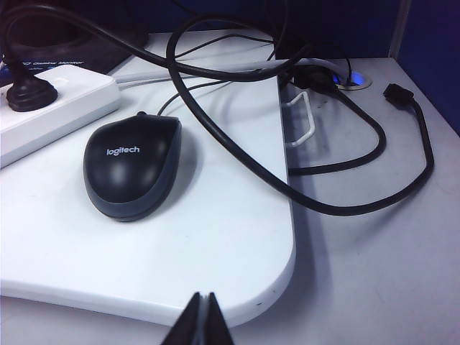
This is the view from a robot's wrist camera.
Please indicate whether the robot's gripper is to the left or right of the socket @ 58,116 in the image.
Right

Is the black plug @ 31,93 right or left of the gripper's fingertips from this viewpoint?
Left

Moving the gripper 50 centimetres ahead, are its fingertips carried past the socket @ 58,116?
Yep

